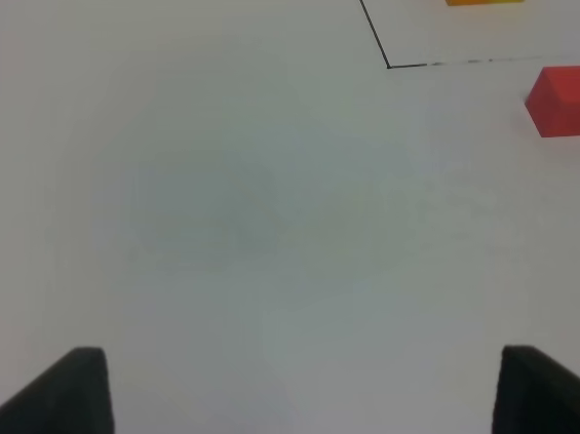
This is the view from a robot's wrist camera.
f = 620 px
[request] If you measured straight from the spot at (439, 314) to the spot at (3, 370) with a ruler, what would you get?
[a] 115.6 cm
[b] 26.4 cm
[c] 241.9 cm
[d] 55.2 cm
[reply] [b]
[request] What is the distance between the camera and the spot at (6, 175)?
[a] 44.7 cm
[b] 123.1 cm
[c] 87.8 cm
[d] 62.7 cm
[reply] [a]
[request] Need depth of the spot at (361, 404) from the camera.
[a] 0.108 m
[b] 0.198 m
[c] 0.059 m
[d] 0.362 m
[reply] [d]
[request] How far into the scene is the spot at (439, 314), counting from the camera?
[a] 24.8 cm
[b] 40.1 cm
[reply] [b]
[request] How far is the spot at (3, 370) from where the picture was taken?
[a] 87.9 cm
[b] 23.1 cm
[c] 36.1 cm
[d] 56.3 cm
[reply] [c]
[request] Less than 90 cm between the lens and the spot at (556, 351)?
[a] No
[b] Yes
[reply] [b]
